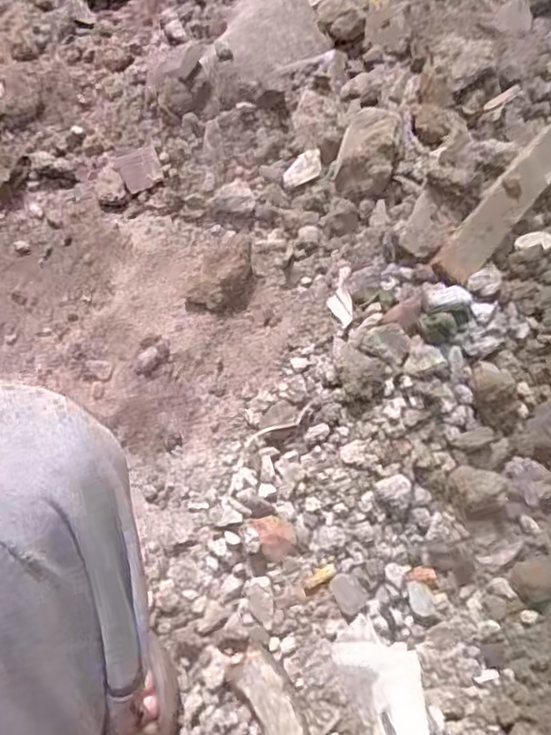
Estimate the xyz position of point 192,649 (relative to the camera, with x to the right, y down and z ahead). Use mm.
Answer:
(-69, 225, 515)

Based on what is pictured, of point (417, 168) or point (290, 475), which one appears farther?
point (417, 168)

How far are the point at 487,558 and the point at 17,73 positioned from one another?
0.664 metres

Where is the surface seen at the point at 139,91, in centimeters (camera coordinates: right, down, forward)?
(-14.1, -28.5, 62.0)

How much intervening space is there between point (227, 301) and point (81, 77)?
0.299 meters

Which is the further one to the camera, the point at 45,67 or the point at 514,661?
the point at 45,67

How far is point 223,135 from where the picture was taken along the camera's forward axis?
639mm

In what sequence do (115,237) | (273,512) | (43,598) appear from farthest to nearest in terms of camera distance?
1. (115,237)
2. (273,512)
3. (43,598)

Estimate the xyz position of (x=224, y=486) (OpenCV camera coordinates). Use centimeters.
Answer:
(-4.8, 10.3, 55.6)

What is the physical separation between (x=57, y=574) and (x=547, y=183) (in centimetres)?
56.0

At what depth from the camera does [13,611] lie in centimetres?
18.2

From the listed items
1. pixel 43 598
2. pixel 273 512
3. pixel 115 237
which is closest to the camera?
pixel 43 598

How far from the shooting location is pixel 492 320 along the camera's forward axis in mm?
576

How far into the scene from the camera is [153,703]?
0.495 metres

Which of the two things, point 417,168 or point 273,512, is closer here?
point 273,512

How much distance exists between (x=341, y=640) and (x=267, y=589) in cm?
6.9

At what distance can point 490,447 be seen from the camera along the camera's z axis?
575mm

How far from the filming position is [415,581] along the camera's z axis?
1.835 ft

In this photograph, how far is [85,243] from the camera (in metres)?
0.616

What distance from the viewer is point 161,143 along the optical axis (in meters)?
0.617

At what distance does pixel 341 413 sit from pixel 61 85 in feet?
1.485

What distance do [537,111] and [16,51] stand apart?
58.0cm

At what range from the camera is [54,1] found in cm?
68.0
